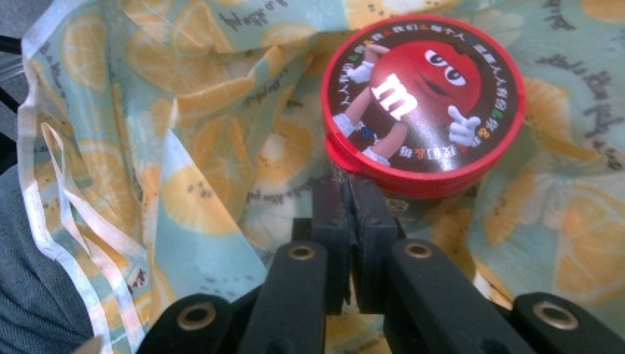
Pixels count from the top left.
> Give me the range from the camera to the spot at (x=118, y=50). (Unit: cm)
14.8 centimeters
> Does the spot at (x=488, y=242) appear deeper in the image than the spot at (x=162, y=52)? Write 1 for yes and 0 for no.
0
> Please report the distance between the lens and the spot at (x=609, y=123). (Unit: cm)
9.6 centimeters
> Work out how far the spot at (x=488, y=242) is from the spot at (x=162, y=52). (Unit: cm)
17.0 centimeters
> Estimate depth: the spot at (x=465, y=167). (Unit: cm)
10.0 centimeters
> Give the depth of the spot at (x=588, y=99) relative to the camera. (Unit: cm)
10.3 centimeters
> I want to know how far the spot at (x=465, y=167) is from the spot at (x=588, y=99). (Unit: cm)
4.7 centimeters
